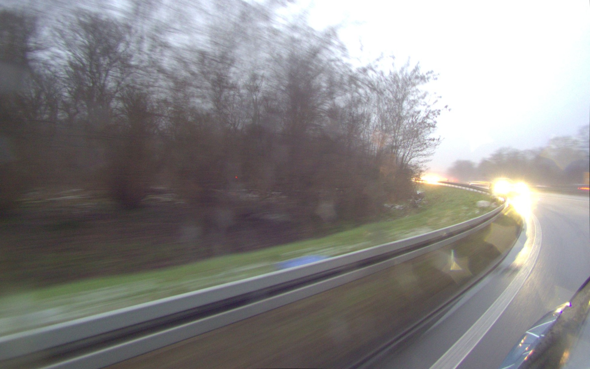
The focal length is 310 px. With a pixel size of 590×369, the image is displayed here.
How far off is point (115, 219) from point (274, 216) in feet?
18.3

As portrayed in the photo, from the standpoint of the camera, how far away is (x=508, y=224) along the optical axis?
30.8 ft

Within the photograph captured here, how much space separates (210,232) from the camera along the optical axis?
9891 mm

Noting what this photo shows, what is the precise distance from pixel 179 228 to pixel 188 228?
1.11ft

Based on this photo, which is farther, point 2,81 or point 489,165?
point 489,165

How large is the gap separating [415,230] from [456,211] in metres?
3.88

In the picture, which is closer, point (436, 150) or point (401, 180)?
point (401, 180)

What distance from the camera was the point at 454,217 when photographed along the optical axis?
336 inches

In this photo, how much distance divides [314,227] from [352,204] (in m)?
3.54

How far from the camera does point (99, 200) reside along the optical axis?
15.6 meters

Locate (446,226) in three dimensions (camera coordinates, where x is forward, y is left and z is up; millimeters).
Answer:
(7476, -3797, -1080)

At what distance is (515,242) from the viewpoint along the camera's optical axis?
7.60 metres

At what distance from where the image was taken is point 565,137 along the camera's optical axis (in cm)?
6141

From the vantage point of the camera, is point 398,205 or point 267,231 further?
point 398,205

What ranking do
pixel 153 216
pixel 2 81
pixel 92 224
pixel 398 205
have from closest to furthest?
pixel 2 81, pixel 92 224, pixel 153 216, pixel 398 205

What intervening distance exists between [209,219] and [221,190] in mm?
1141

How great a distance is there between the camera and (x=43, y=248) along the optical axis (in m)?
7.45

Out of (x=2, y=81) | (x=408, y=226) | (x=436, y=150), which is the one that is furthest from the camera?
(x=436, y=150)

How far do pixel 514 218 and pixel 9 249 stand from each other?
15.0 metres

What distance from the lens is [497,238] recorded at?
7.20 metres

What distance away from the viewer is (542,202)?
19.8 m

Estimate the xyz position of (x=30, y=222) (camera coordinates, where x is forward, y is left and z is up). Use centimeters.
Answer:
(945, 807, -125)

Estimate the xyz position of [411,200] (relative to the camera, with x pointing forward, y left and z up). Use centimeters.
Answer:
(2687, -1062, -168)
